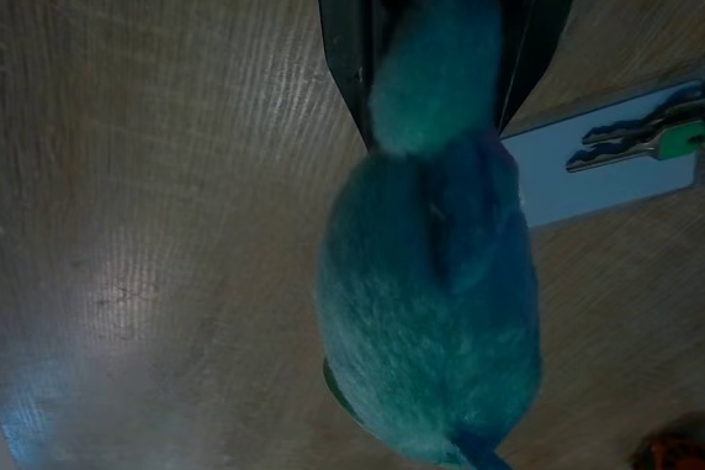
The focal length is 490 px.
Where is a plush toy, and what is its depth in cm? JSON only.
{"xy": [431, 299], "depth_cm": 7.0}
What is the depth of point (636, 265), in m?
0.232
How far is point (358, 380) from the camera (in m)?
0.082
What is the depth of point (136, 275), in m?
0.229
